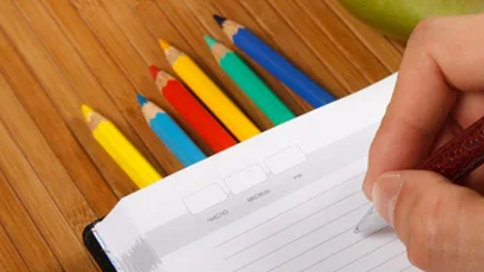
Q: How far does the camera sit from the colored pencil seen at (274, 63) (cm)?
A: Depth: 42.7 centimeters.
